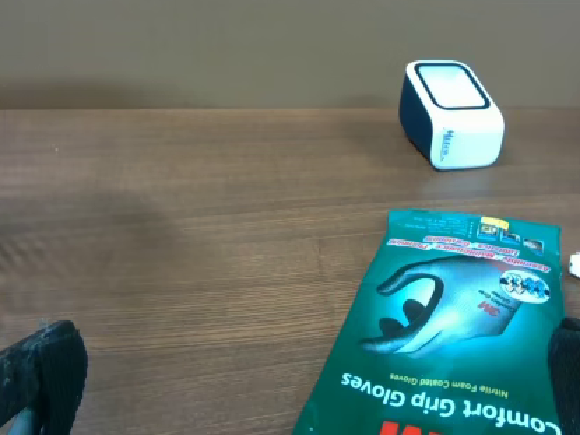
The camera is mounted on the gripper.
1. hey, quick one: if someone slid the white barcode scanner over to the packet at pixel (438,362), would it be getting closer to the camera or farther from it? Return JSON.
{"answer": "closer"}
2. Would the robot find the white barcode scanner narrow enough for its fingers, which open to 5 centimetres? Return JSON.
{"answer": false}
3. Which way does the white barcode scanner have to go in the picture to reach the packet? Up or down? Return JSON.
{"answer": "down"}
